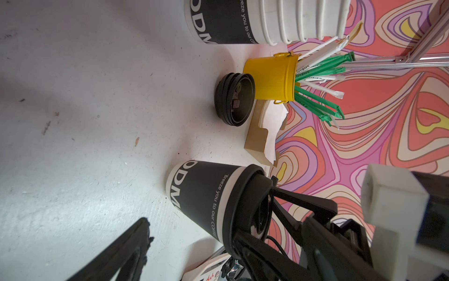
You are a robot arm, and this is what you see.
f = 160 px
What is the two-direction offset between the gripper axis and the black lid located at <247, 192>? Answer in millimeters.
right by 22 mm / down by 27 mm

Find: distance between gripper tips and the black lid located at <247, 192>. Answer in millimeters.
65 mm

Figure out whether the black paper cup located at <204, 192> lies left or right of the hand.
left

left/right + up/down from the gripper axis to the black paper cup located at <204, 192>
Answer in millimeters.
left by 23 mm / down by 37 mm

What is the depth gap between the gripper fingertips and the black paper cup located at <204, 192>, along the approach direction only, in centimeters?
6.5 cm

